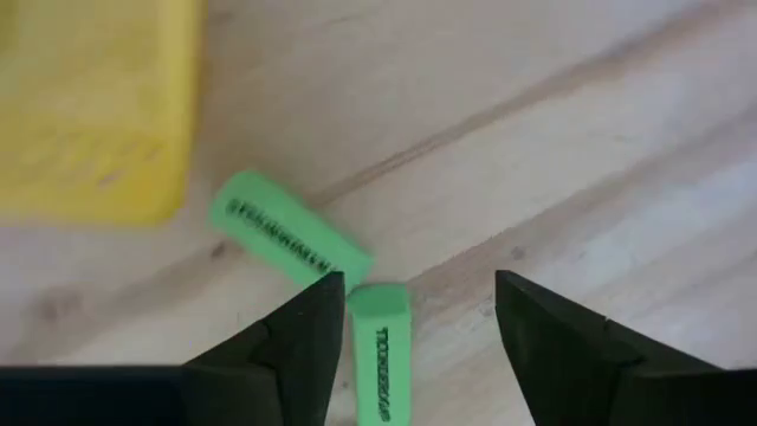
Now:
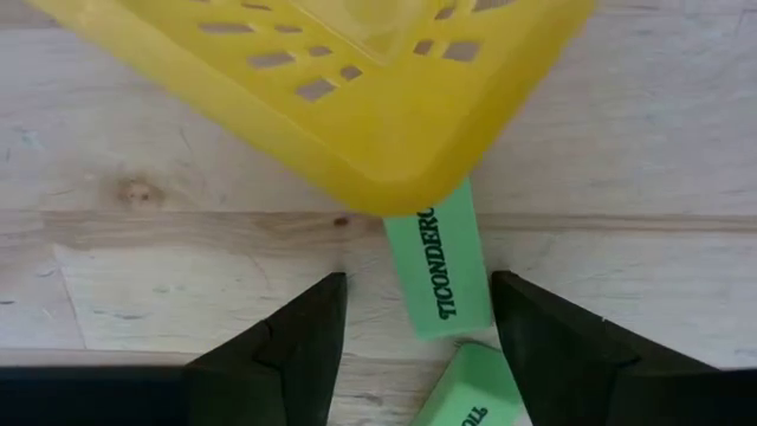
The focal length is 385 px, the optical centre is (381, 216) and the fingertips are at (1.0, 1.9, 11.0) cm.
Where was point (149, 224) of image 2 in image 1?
[80, 323]
